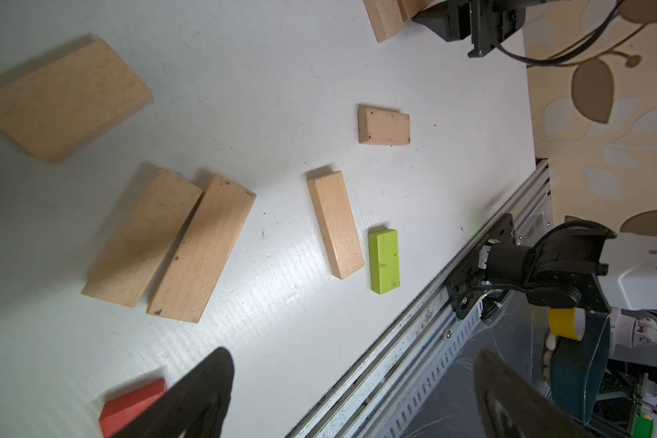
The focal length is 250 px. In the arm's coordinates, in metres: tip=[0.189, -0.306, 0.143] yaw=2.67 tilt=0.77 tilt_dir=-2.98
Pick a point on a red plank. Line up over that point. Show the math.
Red plank: at (131, 403)
Spot straight below the gripper: (255, 285)
Offset right in the image ≈ -0.074 m
Offset up in the image ≈ -0.051 m
Image right, in the arm's axes = (cos(yaw), sin(yaw)) = (cos(2.67), sin(2.67)) = (-0.891, 0.454)
Image up, in the arm's axes = (-sin(yaw), cos(yaw)) = (-0.454, -0.891)
Move = offset right × image right + offset up × image up = -0.074 × (-0.891, 0.454) + (-0.051) × (-0.454, -0.891) = (0.089, 0.012) m
Target = tip + move = (0.189, -0.306) + (0.089, 0.012) = (0.278, -0.294) m
Length of the move = √(0.089² + 0.012²) = 0.090 m
Lined up already (within 0.02 m)? 0.090 ≥ 0.02, so no
